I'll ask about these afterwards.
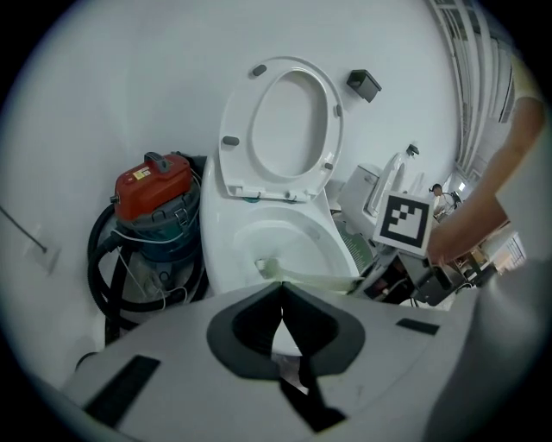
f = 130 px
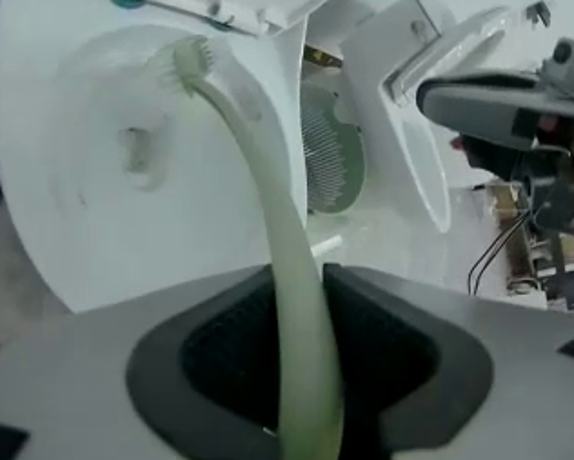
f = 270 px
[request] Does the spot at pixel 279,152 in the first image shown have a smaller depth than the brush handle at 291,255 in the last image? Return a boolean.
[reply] False
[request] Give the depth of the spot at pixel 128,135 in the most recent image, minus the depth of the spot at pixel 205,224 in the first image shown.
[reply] 19.3 cm.
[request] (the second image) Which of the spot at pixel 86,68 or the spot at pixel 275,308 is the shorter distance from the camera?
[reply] The spot at pixel 275,308.
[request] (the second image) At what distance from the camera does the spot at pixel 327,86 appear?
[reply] 65.6 cm.
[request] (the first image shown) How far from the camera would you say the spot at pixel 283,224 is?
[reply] 46.2 cm.
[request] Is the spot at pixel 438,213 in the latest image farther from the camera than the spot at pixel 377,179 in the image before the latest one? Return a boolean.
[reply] True
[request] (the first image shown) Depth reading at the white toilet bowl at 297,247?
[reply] 47.2 cm.
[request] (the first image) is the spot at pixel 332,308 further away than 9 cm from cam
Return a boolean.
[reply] False
